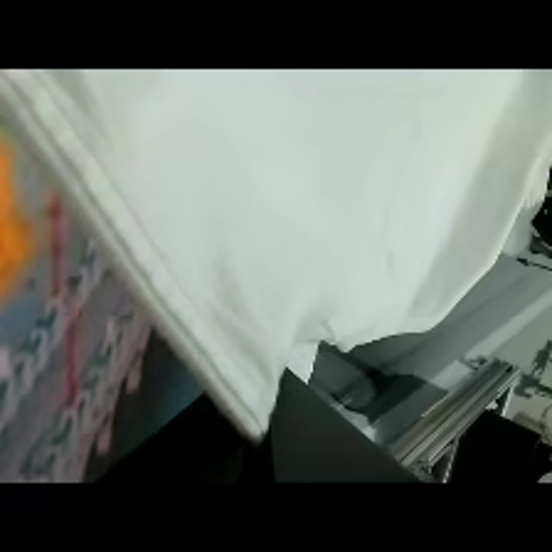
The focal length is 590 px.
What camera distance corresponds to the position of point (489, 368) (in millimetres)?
816

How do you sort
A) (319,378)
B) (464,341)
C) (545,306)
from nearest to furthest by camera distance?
(319,378), (464,341), (545,306)

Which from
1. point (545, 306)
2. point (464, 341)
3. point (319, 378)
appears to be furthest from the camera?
point (545, 306)

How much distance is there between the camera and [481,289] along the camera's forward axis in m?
0.674

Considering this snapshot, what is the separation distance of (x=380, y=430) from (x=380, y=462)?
1.456 ft

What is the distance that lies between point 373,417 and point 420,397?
10.6 cm

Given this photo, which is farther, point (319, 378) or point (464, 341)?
point (464, 341)

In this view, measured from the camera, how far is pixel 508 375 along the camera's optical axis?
2.736 feet

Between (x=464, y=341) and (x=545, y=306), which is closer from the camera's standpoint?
(x=464, y=341)

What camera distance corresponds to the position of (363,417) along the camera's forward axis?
51.4 centimetres

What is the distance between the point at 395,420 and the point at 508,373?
35.5cm

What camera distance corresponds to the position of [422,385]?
0.592 metres

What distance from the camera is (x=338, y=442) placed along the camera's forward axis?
122 mm

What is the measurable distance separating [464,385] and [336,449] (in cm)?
68.1

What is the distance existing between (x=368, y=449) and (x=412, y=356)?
48.8 centimetres

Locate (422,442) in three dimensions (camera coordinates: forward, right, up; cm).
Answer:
(64.1, 17.9, -17.0)

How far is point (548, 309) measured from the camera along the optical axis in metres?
0.955

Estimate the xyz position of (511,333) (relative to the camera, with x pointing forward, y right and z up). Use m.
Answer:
(0.824, 0.353, -0.068)

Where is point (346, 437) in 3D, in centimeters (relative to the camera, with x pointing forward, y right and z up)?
(12.4, 1.9, -3.2)

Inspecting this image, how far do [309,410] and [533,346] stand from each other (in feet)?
3.158

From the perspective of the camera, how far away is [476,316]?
0.695 metres

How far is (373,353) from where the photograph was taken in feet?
1.694
